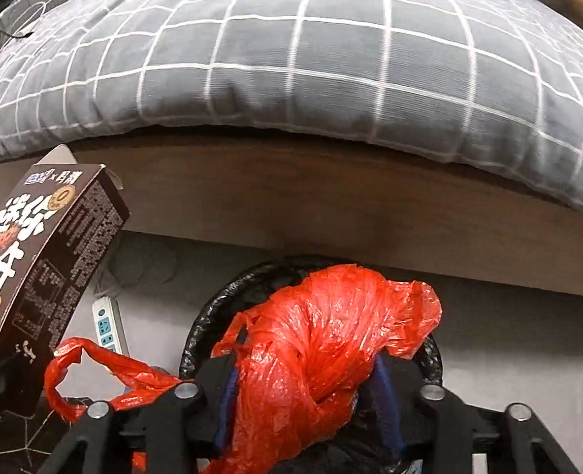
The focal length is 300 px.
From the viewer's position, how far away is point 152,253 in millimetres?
666

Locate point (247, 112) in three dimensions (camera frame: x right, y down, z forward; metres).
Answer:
(-0.027, -0.074, 0.168)

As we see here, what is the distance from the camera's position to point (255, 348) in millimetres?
90

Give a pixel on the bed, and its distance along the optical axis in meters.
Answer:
(354,86), 0.146 meters

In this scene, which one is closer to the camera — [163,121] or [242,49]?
[242,49]

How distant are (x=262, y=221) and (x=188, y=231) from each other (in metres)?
0.113

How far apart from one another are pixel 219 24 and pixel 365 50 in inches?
3.58

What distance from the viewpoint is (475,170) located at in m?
0.188

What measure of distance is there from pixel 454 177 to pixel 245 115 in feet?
0.492

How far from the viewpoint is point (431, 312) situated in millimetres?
105

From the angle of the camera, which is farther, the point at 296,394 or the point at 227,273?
the point at 227,273

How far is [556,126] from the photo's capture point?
0.412 ft

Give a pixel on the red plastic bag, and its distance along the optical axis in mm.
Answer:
(329,348), 93 mm

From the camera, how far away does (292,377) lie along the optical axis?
8.2cm

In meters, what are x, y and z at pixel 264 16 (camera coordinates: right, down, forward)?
(-0.018, -0.133, 0.147)

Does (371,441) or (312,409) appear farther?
(371,441)

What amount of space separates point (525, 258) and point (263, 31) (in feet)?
1.069

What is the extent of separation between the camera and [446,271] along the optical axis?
326mm

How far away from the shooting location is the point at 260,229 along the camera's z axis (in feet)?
1.071
